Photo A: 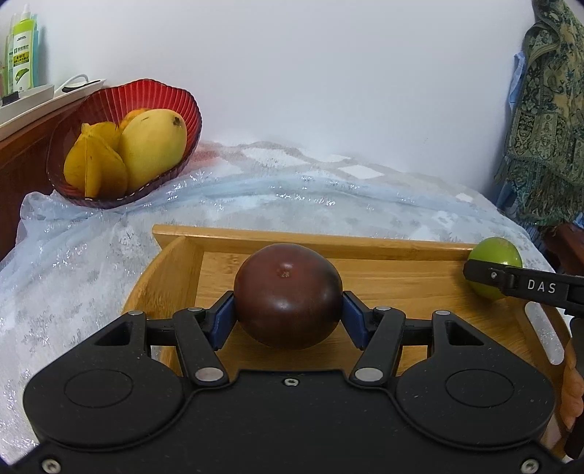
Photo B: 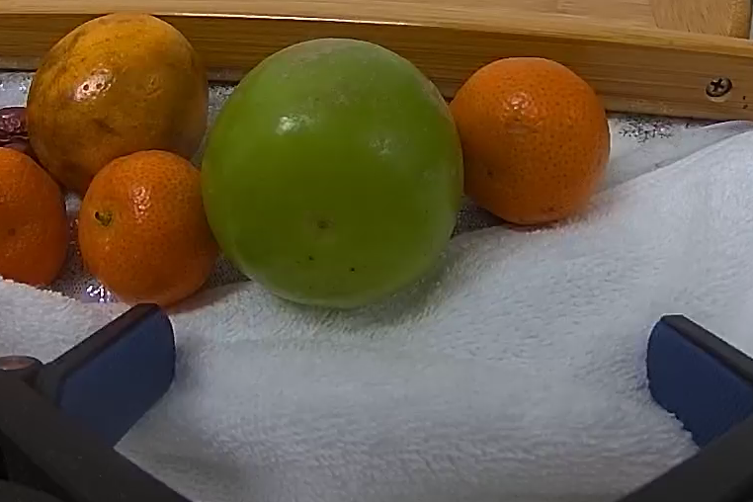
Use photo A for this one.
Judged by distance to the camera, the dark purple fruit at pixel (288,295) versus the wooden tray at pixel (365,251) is closer.
